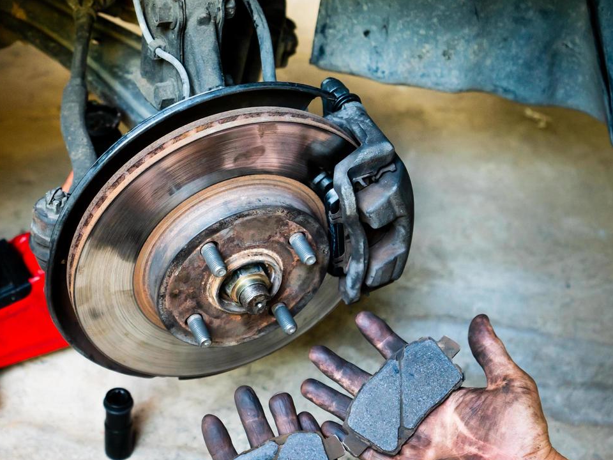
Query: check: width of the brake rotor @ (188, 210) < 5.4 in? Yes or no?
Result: No.
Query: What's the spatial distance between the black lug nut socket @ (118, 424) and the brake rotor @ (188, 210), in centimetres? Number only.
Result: 24.1
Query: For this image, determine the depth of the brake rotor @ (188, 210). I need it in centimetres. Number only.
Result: 93.4
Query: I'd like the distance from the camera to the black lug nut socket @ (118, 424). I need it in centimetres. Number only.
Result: 107.4
